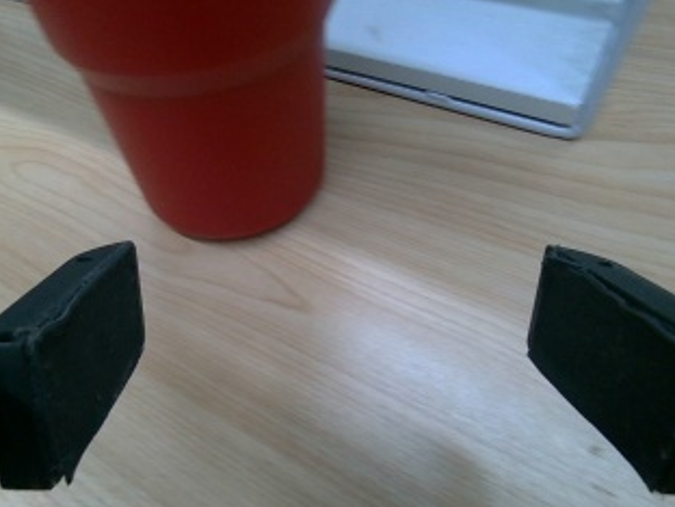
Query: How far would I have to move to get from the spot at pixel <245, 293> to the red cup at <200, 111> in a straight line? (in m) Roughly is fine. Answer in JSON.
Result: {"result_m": 0.06}
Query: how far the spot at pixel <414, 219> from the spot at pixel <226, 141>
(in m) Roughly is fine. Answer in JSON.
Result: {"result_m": 0.07}
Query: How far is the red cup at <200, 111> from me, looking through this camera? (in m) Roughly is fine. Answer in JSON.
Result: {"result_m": 0.12}
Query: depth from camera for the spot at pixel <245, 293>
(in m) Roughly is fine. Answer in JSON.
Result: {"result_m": 0.15}
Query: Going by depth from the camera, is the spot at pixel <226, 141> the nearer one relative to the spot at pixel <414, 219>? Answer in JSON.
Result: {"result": true}
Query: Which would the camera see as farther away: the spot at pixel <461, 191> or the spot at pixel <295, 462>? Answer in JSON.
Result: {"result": "spot at pixel <461, 191>"}
